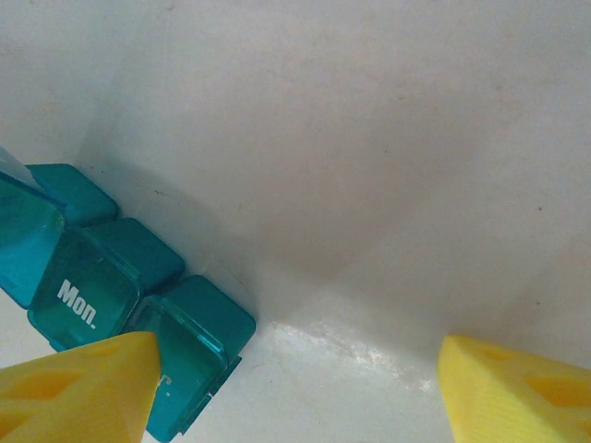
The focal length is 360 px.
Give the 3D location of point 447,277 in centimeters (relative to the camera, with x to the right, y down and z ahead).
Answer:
(3.9, 1.4, 9.1)

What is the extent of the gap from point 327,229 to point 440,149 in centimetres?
3.4

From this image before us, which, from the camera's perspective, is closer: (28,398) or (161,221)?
(28,398)

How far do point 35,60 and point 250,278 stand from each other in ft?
0.327

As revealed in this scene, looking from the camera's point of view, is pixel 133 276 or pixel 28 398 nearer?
pixel 28 398

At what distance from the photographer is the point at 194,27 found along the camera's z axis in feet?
0.323

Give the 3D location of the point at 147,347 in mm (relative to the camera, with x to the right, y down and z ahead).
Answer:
(-36, 31, 88)

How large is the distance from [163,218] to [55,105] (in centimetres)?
5.3

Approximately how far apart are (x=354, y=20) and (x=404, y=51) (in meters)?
0.014

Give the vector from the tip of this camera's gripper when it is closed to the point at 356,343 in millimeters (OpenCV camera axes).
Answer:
(16, 1, 8)

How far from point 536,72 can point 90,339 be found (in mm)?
129

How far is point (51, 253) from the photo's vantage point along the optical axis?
9.8 centimetres

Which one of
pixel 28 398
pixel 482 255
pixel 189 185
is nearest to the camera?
pixel 28 398

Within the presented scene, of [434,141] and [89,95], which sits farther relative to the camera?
[89,95]

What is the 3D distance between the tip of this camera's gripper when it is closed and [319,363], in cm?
1.6

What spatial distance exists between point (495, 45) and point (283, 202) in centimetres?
6.1

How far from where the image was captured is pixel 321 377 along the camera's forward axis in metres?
0.107

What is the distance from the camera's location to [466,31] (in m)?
0.080

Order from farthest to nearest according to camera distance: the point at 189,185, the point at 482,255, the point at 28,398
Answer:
the point at 189,185 → the point at 482,255 → the point at 28,398

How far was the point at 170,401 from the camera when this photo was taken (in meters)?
0.095

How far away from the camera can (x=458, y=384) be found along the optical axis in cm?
8.4

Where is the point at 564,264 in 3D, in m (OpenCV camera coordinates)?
(0.062, 0.010, 0.083)

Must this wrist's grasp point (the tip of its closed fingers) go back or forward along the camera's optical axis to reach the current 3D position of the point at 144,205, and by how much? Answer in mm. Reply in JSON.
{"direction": "forward", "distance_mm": 21}

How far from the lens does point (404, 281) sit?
0.094 metres

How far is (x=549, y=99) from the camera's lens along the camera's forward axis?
0.254ft

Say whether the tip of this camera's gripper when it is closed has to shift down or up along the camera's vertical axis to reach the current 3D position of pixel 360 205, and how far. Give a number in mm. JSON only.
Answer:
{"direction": "up", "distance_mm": 38}

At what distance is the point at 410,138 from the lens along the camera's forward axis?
0.287ft
